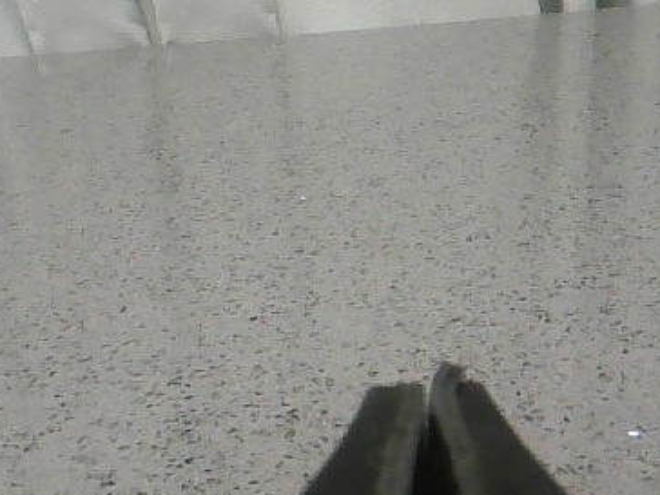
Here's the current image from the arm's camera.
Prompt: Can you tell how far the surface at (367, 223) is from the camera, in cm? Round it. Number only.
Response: 36

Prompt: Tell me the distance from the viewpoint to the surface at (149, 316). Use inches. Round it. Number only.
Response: 12

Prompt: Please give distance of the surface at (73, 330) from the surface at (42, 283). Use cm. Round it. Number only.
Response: 4

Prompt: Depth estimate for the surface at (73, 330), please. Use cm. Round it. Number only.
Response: 31

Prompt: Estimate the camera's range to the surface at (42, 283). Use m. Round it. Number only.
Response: 0.34

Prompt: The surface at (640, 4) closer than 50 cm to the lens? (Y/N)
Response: N

